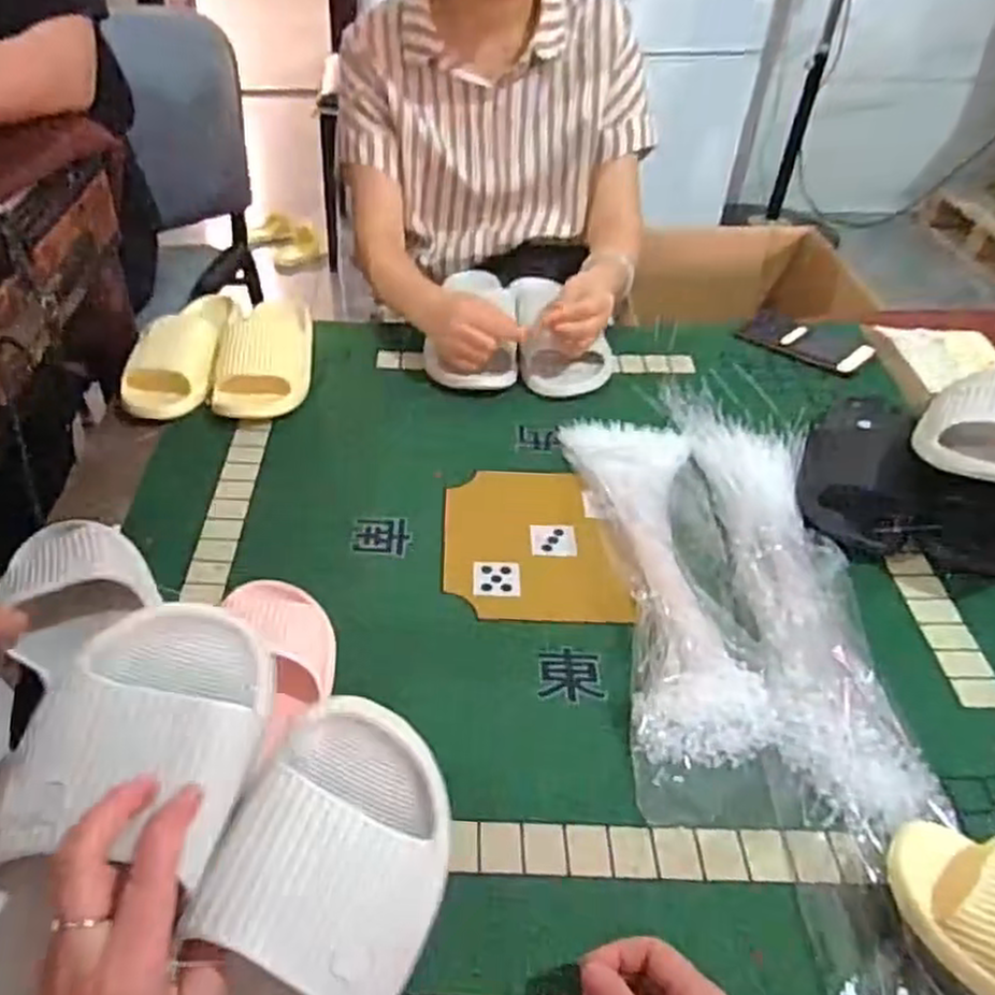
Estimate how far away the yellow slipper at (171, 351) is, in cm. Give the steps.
Opposite edges: (202, 297), (159, 423)
Actual size across the line of sight ~ 16.5 cm
Apparent size = sqrt((202 - 159)**2 + (423 - 297)**2) = 133 px
Focal length ~ 800 px
Depth = focal length * actual size / apparent size = 800 * 16.5 / 133 = 99.2 cm
